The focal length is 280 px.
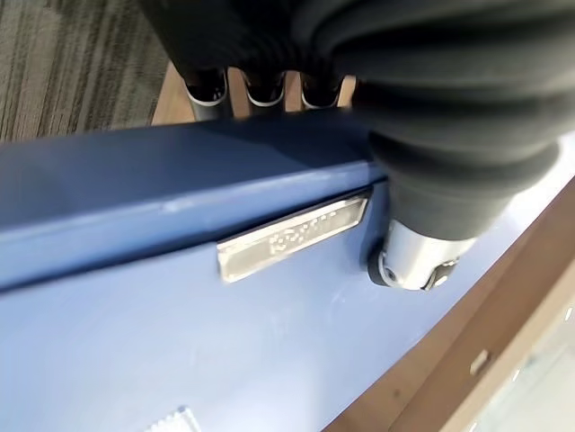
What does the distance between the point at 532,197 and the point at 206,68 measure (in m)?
0.16

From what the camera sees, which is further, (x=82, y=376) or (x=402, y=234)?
(x=402, y=234)

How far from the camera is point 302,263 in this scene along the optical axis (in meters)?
0.08

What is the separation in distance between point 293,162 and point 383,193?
3.2 cm

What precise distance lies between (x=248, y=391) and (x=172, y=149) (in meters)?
0.09

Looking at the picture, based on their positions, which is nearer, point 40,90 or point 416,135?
point 416,135

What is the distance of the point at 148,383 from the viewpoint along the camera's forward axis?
0.255ft

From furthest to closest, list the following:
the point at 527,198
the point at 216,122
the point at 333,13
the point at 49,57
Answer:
the point at 49,57, the point at 527,198, the point at 216,122, the point at 333,13

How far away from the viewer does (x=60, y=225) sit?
0.156ft

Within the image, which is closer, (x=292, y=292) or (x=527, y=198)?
(x=292, y=292)

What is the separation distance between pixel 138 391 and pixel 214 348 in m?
0.02

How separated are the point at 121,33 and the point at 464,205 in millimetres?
772

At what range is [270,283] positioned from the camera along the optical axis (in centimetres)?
8.2

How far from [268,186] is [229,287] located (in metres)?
0.03

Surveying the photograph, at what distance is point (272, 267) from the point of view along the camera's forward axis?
0.259 ft

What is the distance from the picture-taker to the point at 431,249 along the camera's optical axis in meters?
0.09

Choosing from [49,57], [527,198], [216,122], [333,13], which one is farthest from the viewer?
[49,57]

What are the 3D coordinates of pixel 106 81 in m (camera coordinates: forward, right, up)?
(0.611, -0.407, 0.326)

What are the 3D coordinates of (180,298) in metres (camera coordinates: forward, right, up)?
(0.067, -0.027, -0.016)

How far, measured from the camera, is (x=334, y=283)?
3.87 inches

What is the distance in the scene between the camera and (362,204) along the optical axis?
8.2 cm

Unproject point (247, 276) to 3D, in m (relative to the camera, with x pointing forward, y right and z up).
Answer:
(0.076, -0.012, -0.012)

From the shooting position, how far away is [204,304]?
0.07m
